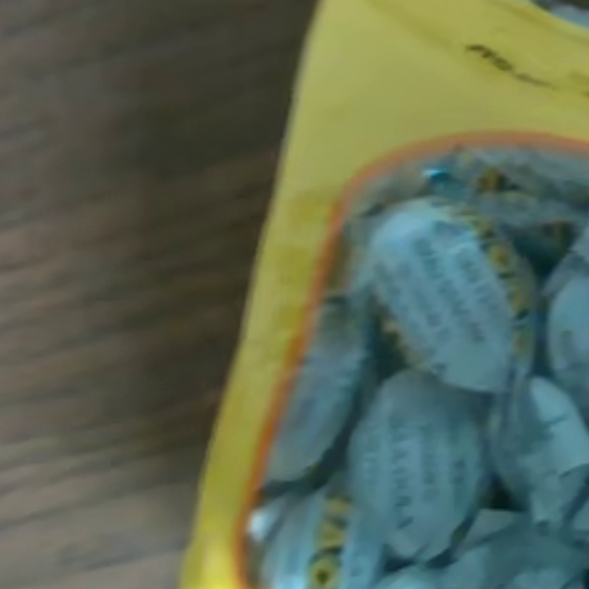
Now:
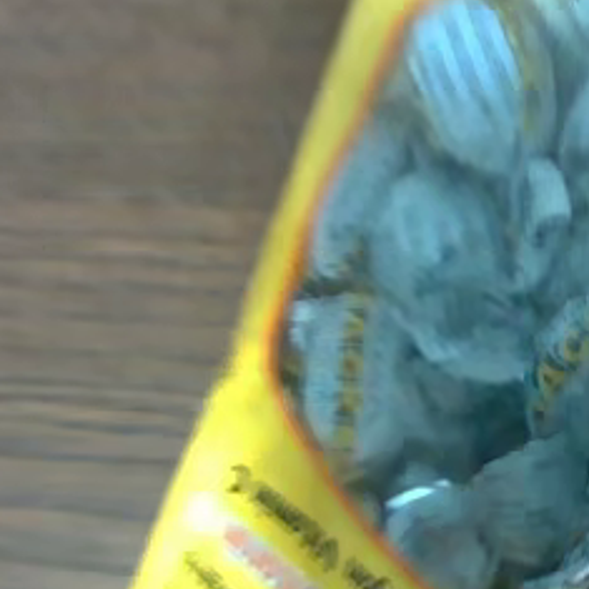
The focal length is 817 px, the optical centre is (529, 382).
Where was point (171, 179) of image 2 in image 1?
out of view
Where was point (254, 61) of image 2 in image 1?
out of view
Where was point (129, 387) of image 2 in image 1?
out of view
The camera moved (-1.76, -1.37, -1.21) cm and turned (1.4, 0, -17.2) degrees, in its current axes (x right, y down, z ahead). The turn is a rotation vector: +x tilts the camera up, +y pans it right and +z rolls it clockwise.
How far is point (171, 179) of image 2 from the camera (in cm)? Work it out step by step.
Match in image 1: out of view, so can't triangulate
Estimated depth ≈ 13.6 cm
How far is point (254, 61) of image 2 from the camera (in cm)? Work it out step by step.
Match in image 1: out of view, so can't triangulate
Estimated depth ≈ 13.3 cm
